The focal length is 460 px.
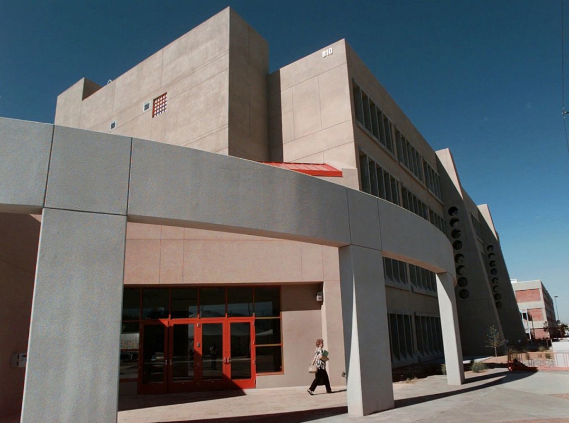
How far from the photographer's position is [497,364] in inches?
868

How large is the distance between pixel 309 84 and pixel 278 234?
51.3ft

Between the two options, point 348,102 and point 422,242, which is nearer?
point 422,242

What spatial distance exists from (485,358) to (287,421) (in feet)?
74.8

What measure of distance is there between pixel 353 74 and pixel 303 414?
16860 mm

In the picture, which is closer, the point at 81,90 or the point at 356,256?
the point at 356,256

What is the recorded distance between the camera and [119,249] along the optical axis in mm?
7062

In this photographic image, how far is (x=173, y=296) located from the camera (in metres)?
15.2

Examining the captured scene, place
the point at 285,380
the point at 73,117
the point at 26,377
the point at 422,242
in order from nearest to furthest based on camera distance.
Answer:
1. the point at 26,377
2. the point at 422,242
3. the point at 285,380
4. the point at 73,117

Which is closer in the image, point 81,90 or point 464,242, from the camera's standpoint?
point 81,90

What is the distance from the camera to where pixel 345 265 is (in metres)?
10.2

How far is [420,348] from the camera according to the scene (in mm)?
25391

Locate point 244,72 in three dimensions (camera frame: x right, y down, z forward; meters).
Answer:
(-2.02, -7.06, 23.20)

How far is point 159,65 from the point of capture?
1016 inches

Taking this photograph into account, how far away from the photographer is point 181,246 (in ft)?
47.9

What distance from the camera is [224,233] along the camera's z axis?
596 inches

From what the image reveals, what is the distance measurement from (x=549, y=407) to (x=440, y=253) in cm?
508

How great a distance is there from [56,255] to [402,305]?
19924mm

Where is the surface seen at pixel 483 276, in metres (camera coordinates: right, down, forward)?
(16.23, 5.27, 37.25)

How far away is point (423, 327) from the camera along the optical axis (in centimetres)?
2708

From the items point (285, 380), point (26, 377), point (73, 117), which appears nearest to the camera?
point (26, 377)

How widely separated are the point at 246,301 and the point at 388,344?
6.40 meters

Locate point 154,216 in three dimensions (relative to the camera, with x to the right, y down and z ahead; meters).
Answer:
(-2.13, 0.08, 7.49)
